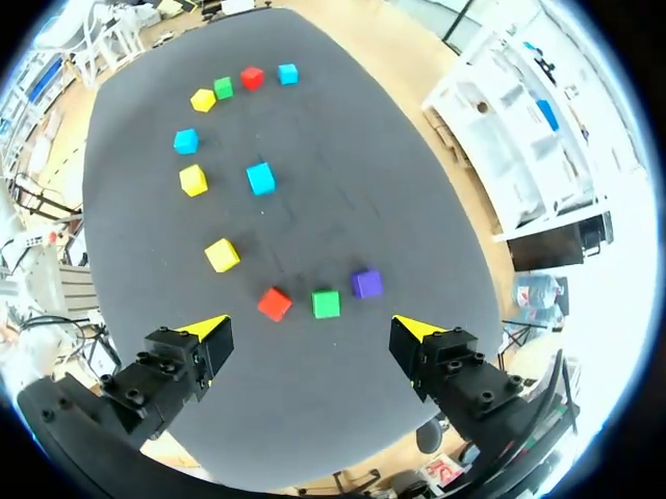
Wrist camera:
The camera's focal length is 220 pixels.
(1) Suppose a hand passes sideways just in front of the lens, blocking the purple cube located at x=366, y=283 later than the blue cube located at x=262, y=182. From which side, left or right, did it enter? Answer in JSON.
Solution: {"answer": "left"}
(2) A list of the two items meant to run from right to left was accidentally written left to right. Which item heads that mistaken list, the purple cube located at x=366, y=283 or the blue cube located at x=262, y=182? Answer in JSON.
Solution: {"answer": "the blue cube"}
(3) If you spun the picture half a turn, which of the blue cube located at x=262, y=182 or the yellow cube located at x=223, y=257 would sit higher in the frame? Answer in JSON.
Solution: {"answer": "the yellow cube"}
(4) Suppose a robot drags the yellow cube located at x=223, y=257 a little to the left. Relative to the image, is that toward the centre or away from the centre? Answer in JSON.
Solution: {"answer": "away from the centre"}
